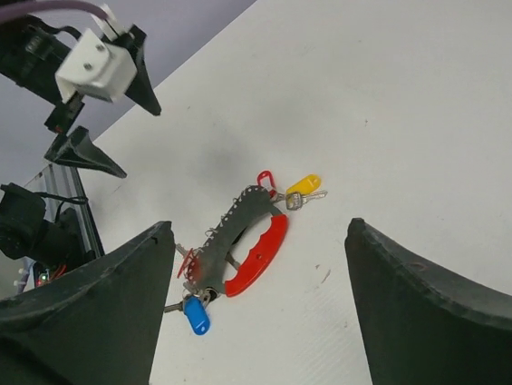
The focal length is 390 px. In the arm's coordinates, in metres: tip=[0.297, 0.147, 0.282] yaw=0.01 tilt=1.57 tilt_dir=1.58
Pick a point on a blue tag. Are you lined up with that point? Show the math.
Blue tag: at (194, 310)
Where the gripper would land, going straight down: (400, 379)
Offset right in the image ≈ -0.221 m
Offset up in the image ≈ 0.096 m
Image right, in the arm's axes = (cos(yaw), sin(yaw)) = (cos(0.01), sin(0.01)) = (1.000, 0.010)
Image up, in the arm's axes = (-sin(yaw), cos(yaw)) = (-0.010, 1.000)
Move = offset right × image right + offset up × image up = -0.221 × (1.000, 0.010) + 0.096 × (-0.010, 1.000) = (-0.222, 0.094) m
New position = tip + move = (0.297, 0.147) + (-0.222, 0.094) = (0.075, 0.241) m
Length of the move = √((-0.222)² + 0.094²) = 0.241 m
Lined up (within 0.02 m)? 0.241 ≥ 0.02, so no
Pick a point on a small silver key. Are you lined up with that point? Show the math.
Small silver key: at (295, 200)
Where the gripper would land, going straight down: (400, 379)
Offset right in the image ≈ -0.083 m
Offset up in the image ≈ 0.216 m
Image right, in the arm's axes = (cos(yaw), sin(yaw)) = (cos(0.01), sin(0.01)) = (1.000, 0.010)
Image up, in the arm's axes = (-sin(yaw), cos(yaw)) = (-0.010, 1.000)
Move = offset right × image right + offset up × image up = -0.083 × (1.000, 0.010) + 0.216 × (-0.010, 1.000) = (-0.085, 0.215) m
New position = tip + move = (0.297, 0.147) + (-0.085, 0.215) = (0.212, 0.362) m
Length of the move = √((-0.085)² + 0.215²) = 0.231 m
Lined up (within 0.02 m)? 0.231 ≥ 0.02, so no
